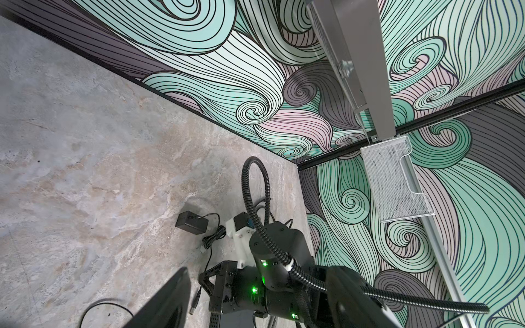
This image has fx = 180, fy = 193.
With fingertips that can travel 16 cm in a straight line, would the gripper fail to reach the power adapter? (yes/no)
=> yes
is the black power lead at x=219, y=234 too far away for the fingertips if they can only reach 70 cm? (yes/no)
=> no
